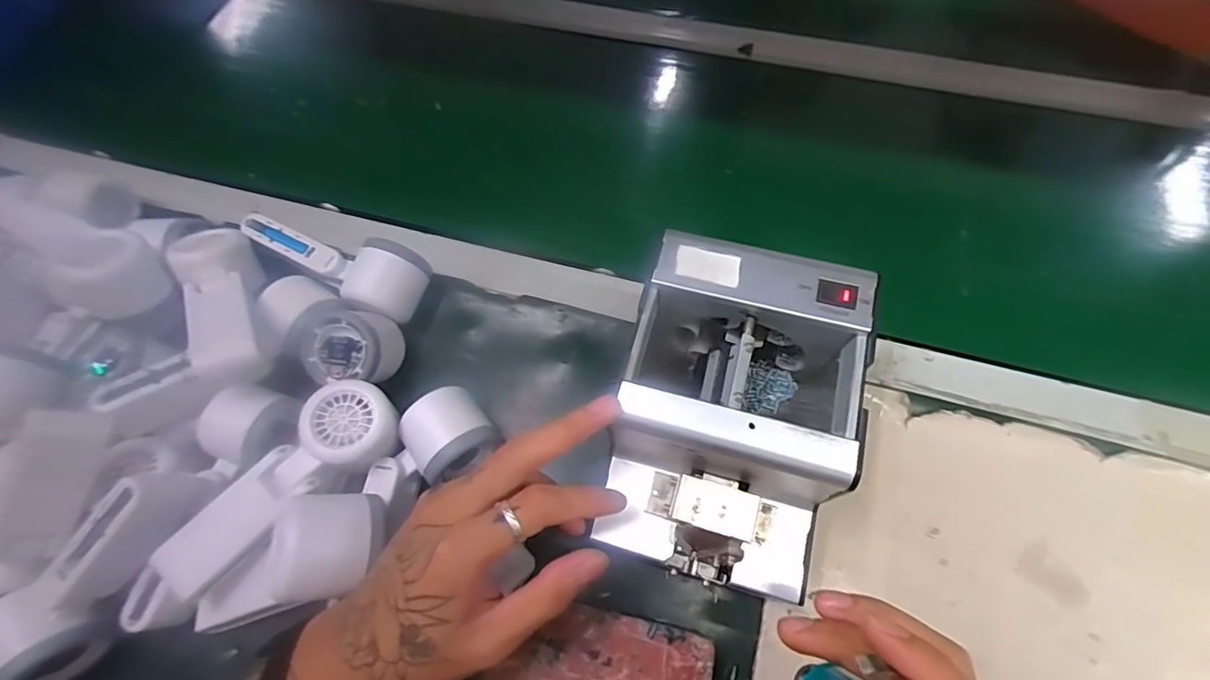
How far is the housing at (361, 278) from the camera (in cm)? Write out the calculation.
Endpoints: (247, 215), (423, 294)
True size ≈ 16.2 cm
Size in the image = √((423 - 247)² + (294 - 215)²) = 193 px
Focal length ≈ 550 px
Distance = focal length × true size / size in the image = 550 × 16.2 / 193 = 46.2 cm
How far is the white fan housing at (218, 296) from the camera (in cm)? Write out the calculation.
Endpoints: (207, 230), (239, 380)
True size ≈ 11.5 cm
Size in the image = √((239 - 207)² + (380 - 230)²) = 153 px
Distance = focal length × true size / size in the image = 550 × 11.5 / 153 = 41.3 cm
